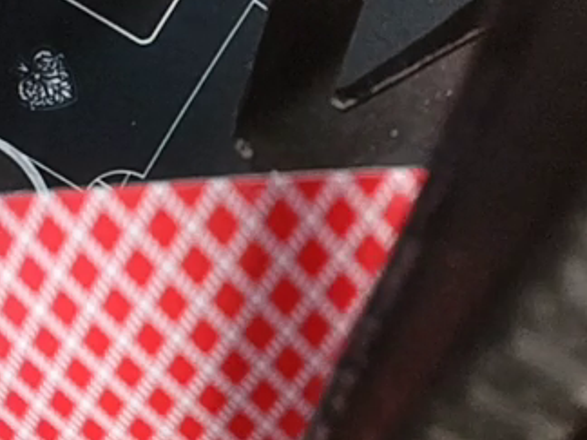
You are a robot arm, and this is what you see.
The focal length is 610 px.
Input: From where the camera sits, does the surface at 214,104 lie nearer than the surface at 325,44?
[a] Yes [b] No
Output: b
Input: Of the surface at 192,15 and the surface at 384,431, which sits deeper in the scene?
[a] the surface at 384,431 [b] the surface at 192,15
Output: b
Input: I'd like the distance from the camera to the surface at 424,89.
[a] 175 millimeters [b] 87 millimeters [c] 707 millimeters [d] 351 millimeters
Output: b
Input: What distance is the surface at 307,375 from the camera at?
[a] 44 millimeters [b] 96 millimeters
Output: a
Input: Check which of the surface at 169,57 and the red-backed cards @ 115,395 is farther from the camera.
[a] the surface at 169,57 [b] the red-backed cards @ 115,395
Output: a
